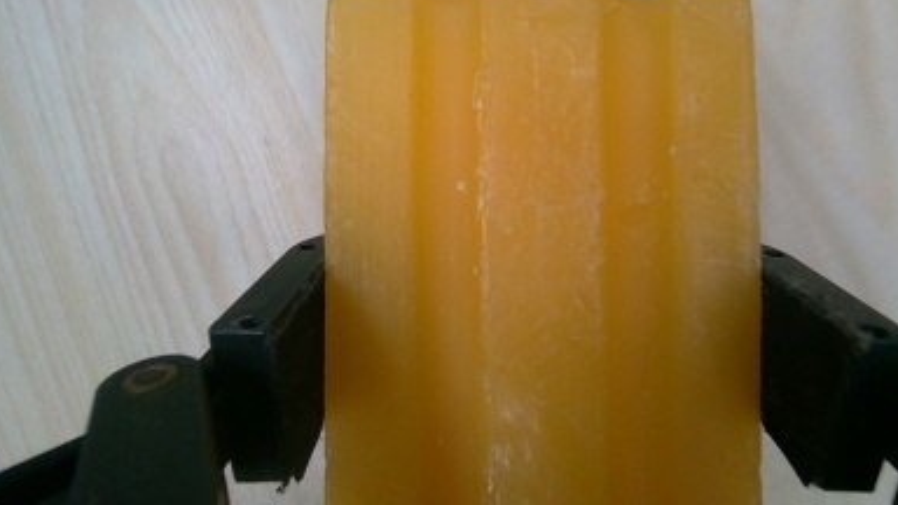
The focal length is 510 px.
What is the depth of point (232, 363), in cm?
6.5
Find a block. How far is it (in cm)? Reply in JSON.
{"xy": [541, 251], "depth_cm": 7.8}
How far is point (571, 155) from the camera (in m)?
0.078
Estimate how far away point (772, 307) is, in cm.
7.7
